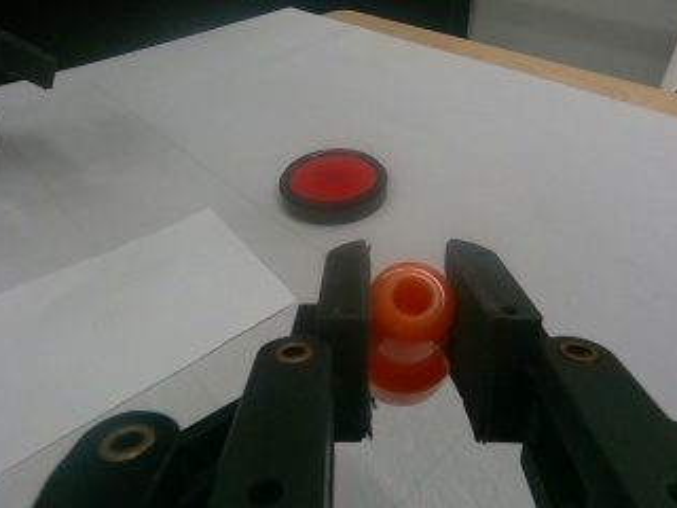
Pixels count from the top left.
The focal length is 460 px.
how far is the orange bead seen at (411, 303) from pixel (75, 166) in real life
(1) 23.1cm
(2) 34.2cm
Answer: 2
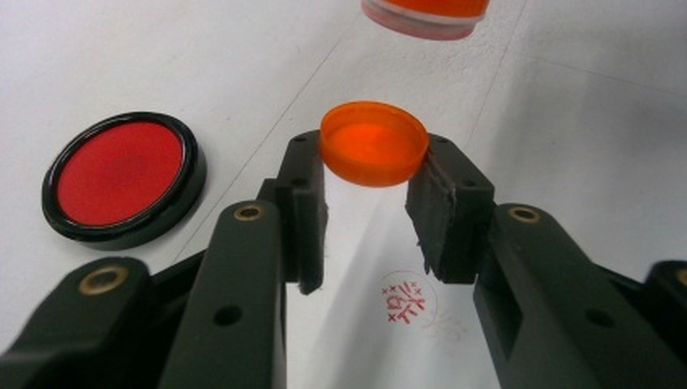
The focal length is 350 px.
how far is pixel (571, 329) from pixel (187, 242) in real life
(1) 13.8cm
(2) 7.8cm
(3) 24.5cm
Answer: 1
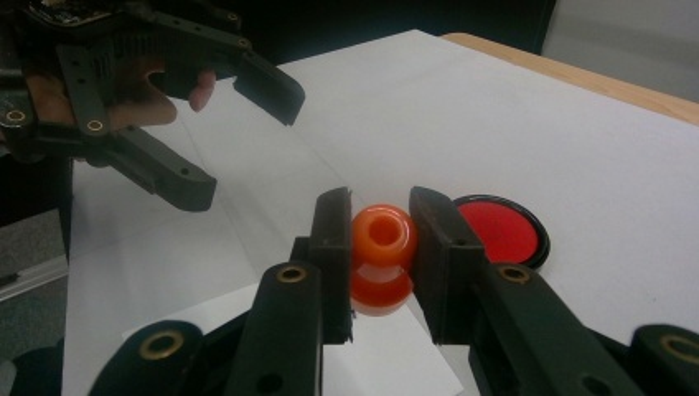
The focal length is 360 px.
how far is the orange stamp seen at (381, 256) from pixel (188, 50) in real life
(1) 14.8cm
(2) 3.8cm
(3) 7.5cm
Answer: 1
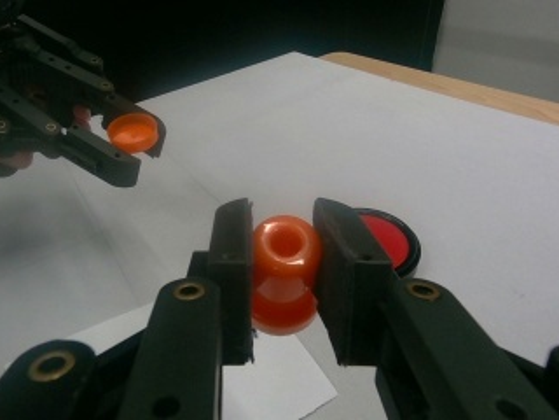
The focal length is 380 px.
how far is the orange stamp seen at (285, 272) from pixel (306, 139) in real life
(1) 49.4cm
(2) 122.1cm
(3) 31.4cm
(4) 77.7cm
Answer: 3
